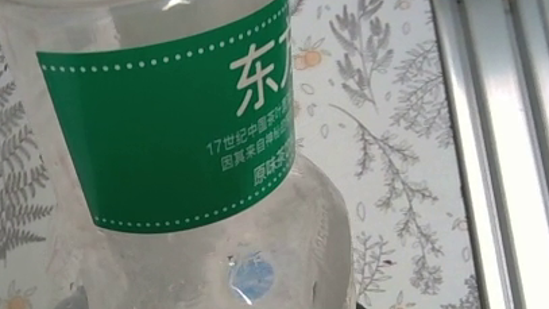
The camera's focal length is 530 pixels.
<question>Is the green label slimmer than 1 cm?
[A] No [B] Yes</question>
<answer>A</answer>
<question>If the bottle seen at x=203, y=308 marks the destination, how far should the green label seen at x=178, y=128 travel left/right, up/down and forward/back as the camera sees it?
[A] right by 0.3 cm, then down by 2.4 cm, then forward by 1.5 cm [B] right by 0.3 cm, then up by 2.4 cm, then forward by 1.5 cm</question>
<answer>A</answer>
